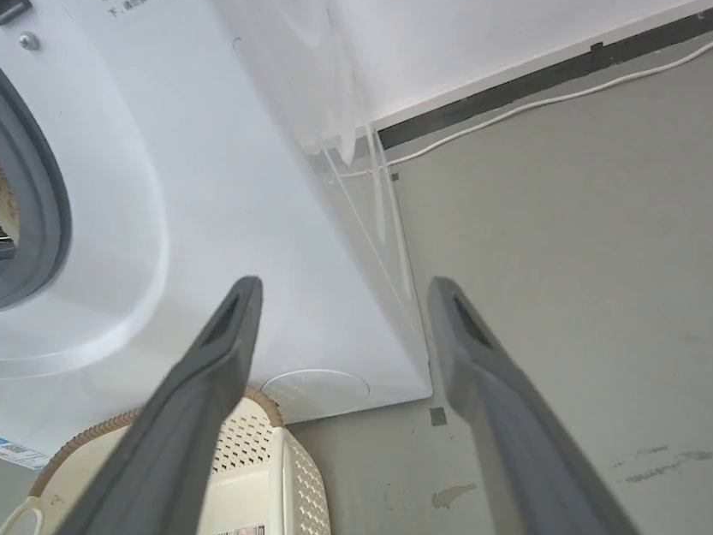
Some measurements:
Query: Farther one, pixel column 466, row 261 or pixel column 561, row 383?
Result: Pixel column 466, row 261
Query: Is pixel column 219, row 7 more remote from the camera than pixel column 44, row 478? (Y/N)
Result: N
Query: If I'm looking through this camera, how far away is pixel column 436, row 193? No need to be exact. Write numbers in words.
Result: Seventy-one centimetres
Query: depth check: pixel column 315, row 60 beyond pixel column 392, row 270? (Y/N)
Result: N
